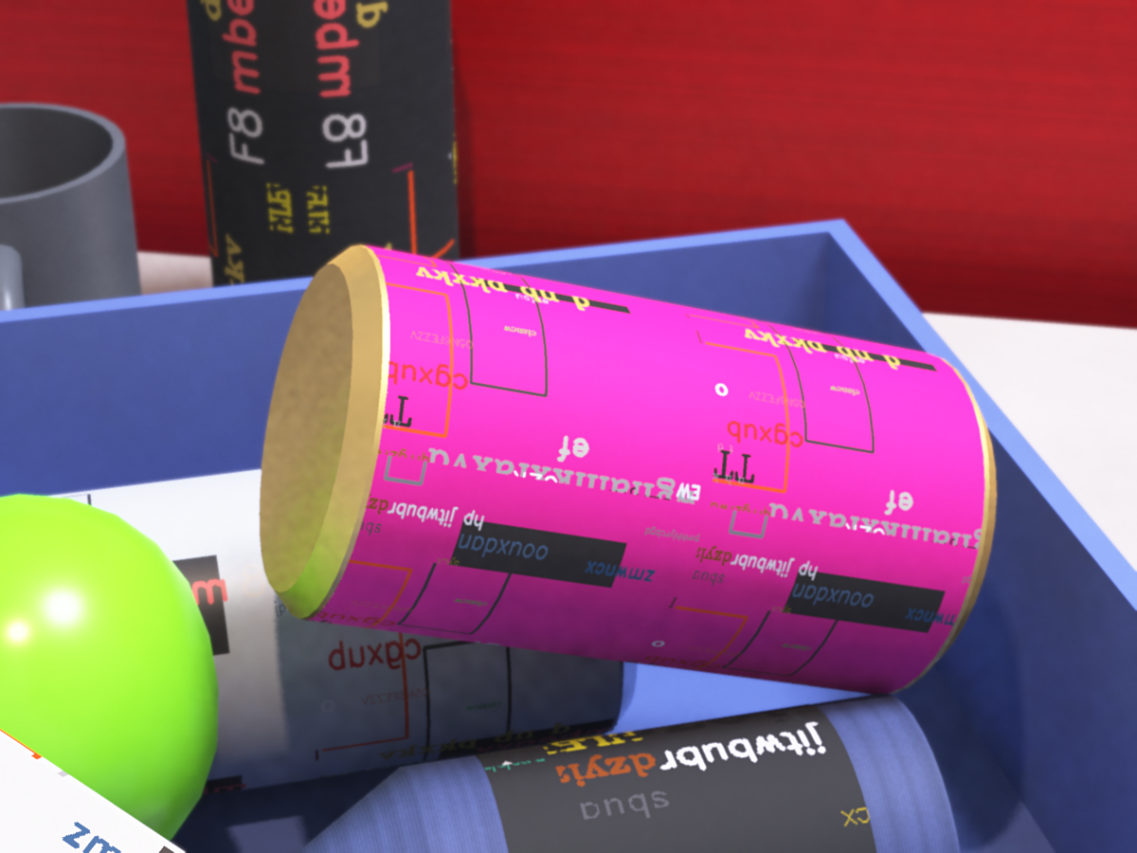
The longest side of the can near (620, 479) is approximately 13.3 centimetres.
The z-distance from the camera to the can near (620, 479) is 38.0 centimetres.
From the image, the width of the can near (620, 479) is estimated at 6.4 centimetres.
